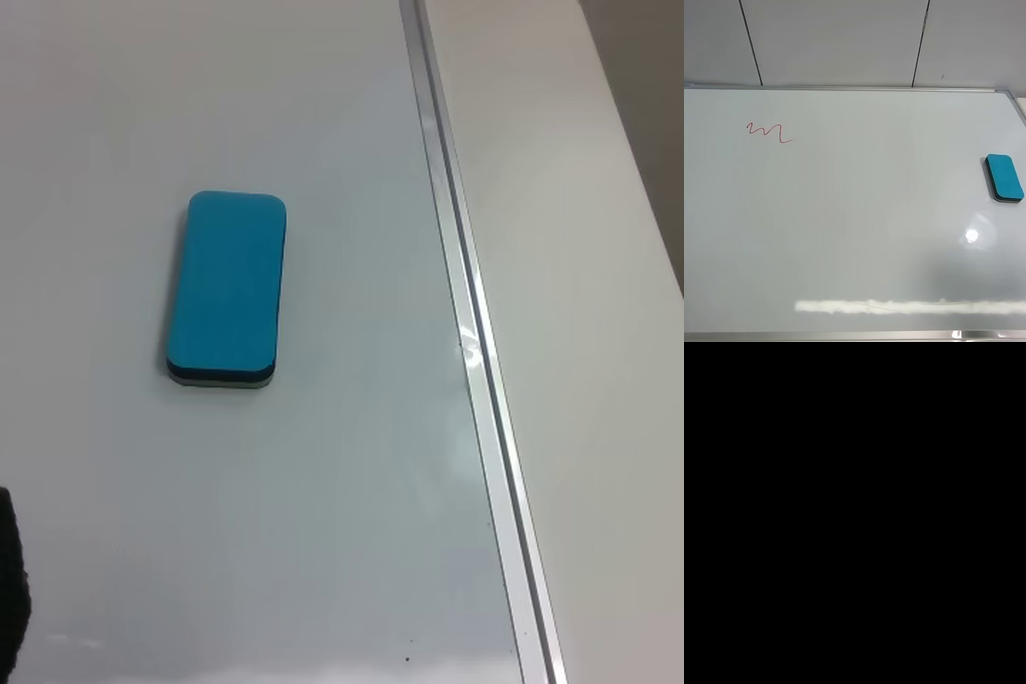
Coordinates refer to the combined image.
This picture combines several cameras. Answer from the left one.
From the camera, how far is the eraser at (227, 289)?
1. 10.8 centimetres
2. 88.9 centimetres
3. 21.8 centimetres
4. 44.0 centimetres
4
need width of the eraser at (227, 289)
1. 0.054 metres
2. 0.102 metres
1
